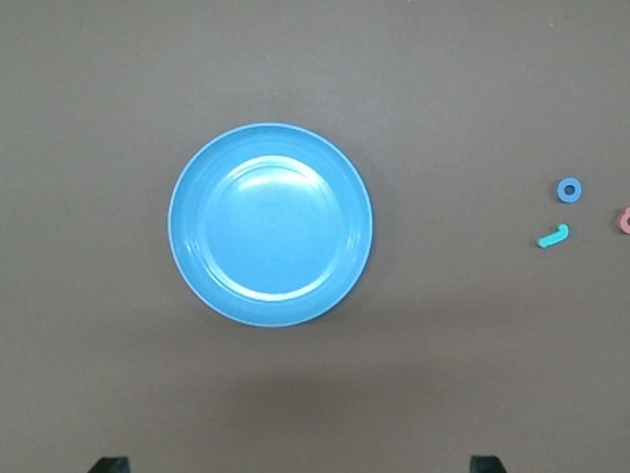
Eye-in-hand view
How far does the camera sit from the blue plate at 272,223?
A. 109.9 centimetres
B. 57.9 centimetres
B.
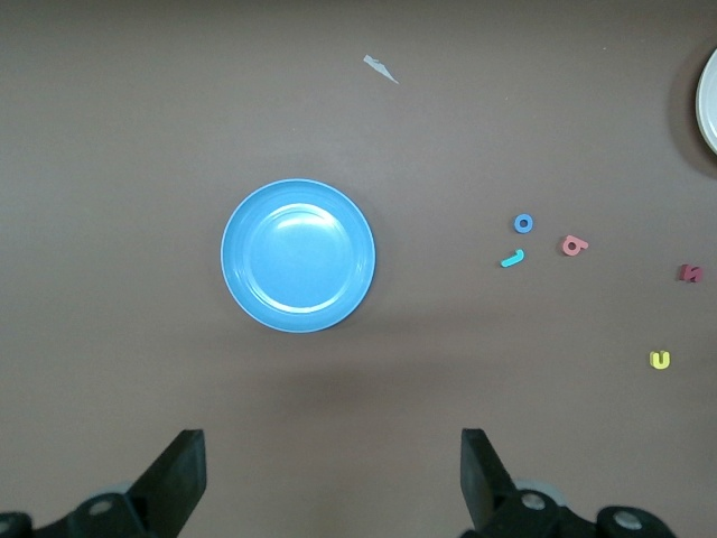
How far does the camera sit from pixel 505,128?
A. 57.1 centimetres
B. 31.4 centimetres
A.
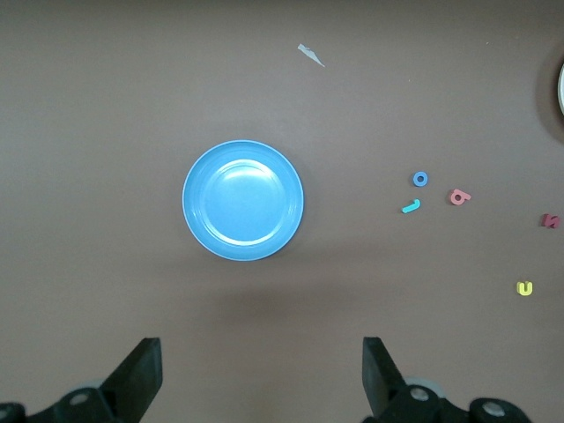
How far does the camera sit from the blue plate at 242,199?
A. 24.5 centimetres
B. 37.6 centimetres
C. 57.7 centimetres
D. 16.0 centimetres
C.
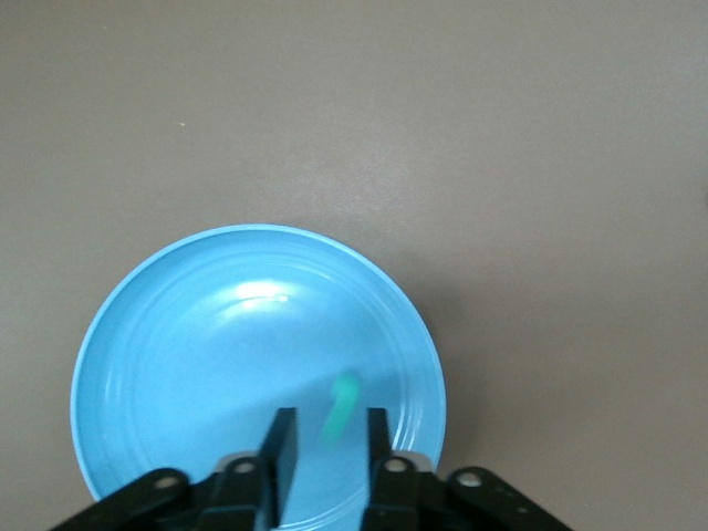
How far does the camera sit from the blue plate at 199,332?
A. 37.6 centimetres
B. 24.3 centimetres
B.
